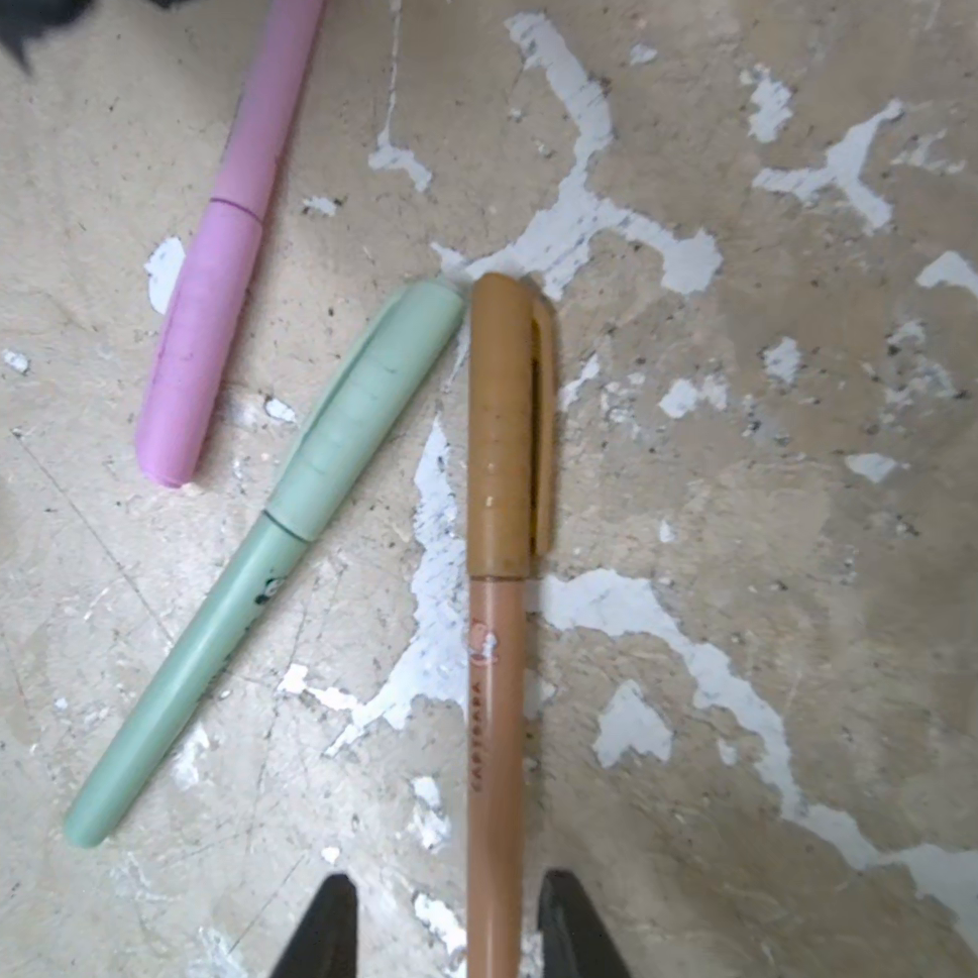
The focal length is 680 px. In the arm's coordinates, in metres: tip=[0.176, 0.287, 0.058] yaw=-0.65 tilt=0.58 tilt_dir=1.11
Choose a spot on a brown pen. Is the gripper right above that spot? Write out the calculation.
Brown pen: at (496, 680)
Going straight down, the gripper lands at: (467, 829)
Offset right in the image ~ 0.005 m
Offset up in the image ~ 0.028 m
Image right, in the arm's axes = (cos(yaw), sin(yaw)) = (cos(-0.65), sin(-0.65)) = (0.796, -0.605)
Image up, in the arm's axes = (-sin(yaw), cos(yaw)) = (0.605, 0.796)
Move = offset right * image right + offset up * image up = 0.005 * (0.796, -0.605) + 0.028 * (0.605, 0.796) = (0.021, 0.019) m
Goal = tip + move = (0.176, 0.287) + (0.021, 0.019) = (0.197, 0.306) m
Distance to move = sqrt(0.021**2 + 0.019**2) = 0.028 m
Lined up (within 0.02 m)? 0.028 >= 0.02, so no
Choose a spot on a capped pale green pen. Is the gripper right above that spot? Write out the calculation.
Capped pale green pen: at (228, 610)
Going straight down, the gripper lands at: (467, 829)
Offset right in the image ~ -0.050 m
Offset up in the image ~ 0.040 m
Image right, in the arm's axes = (cos(yaw), sin(yaw)) = (cos(-0.65), sin(-0.65)) = (0.796, -0.605)
Image up, in the arm's axes = (-sin(yaw), cos(yaw)) = (0.605, 0.796)
Move = offset right * image right + offset up * image up = -0.050 * (0.796, -0.605) + 0.040 * (0.605, 0.796) = (-0.016, 0.062) m
Goal = tip + move = (0.176, 0.287) + (-0.016, 0.062) = (0.160, 0.349) m
Distance to move = sqrt((-0.016)**2 + 0.062**2) = 0.064 m
Lined up (within 0.02 m)? 0.064 >= 0.02, so no
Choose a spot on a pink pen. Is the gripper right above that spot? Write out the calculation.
Pink pen: at (223, 251)
Going straight down, the gripper lands at: (467, 829)
Offset right in the image ~ -0.053 m
Offset up in the image ~ 0.111 m
Image right, in the arm's axes = (cos(yaw), sin(yaw)) = (cos(-0.65), sin(-0.65)) = (0.796, -0.605)
Image up, in the arm's axes = (-sin(yaw), cos(yaw)) = (0.605, 0.796)
Move = offset right * image right + offset up * image up = -0.053 * (0.796, -0.605) + 0.111 * (0.605, 0.796) = (0.025, 0.120) m
Goal = tip + move = (0.176, 0.287) + (0.025, 0.120) = (0.201, 0.407) m
Distance to move = sqrt(0.025**2 + 0.120**2) = 0.123 m
Lined up (within 0.02 m)? 0.123 >= 0.02, so no
